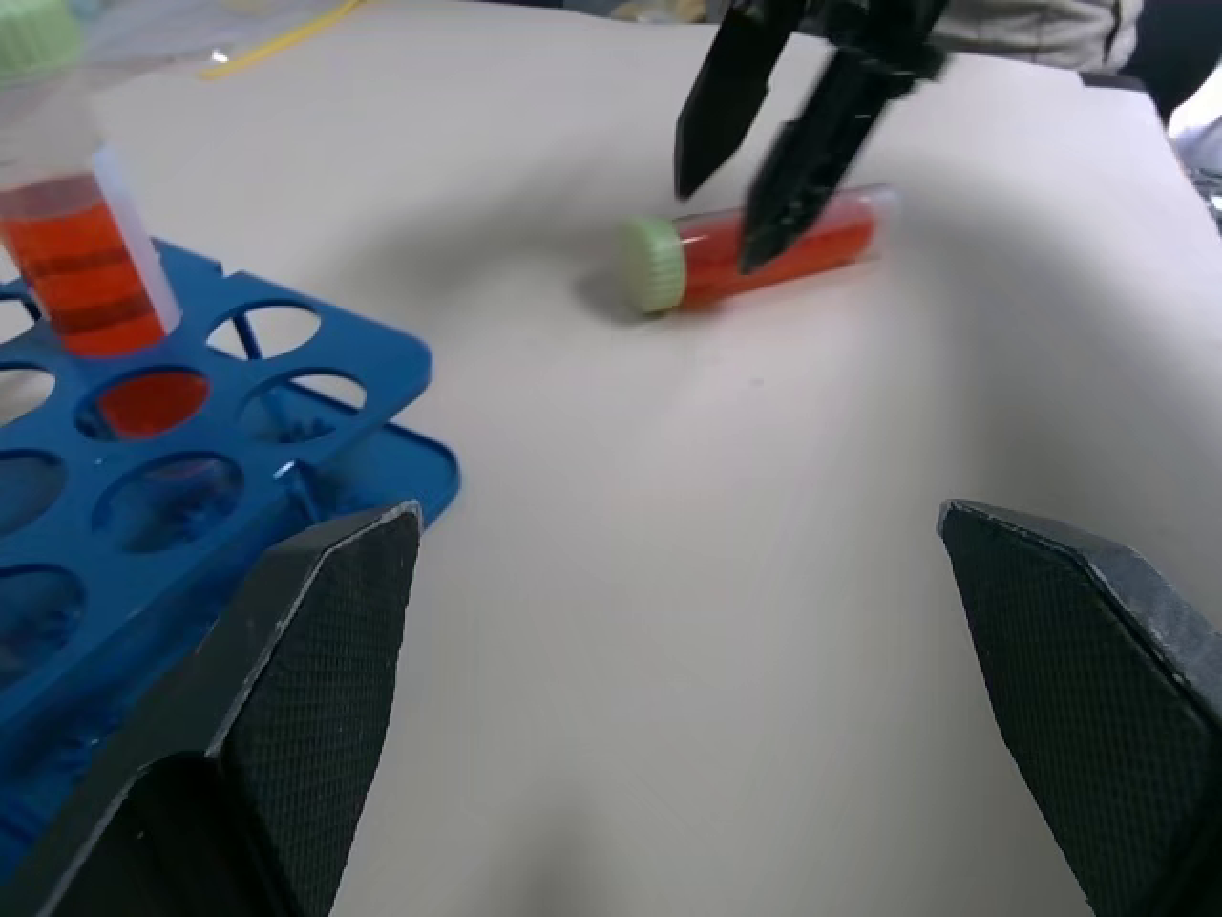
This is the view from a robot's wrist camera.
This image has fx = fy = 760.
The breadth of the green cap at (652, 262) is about 24 millimetres.
